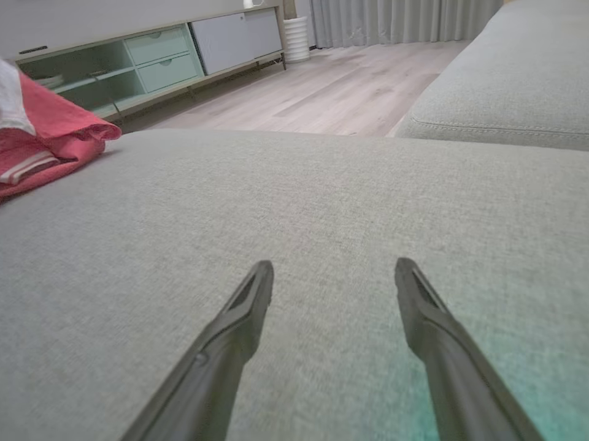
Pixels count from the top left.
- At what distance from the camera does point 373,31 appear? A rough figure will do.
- 329 cm
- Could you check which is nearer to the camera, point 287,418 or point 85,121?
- Point 287,418
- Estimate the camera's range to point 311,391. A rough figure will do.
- 10 cm
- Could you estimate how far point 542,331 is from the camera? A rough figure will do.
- 9 cm
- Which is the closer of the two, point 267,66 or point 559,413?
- Point 559,413
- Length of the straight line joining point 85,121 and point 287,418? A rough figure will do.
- 41 cm
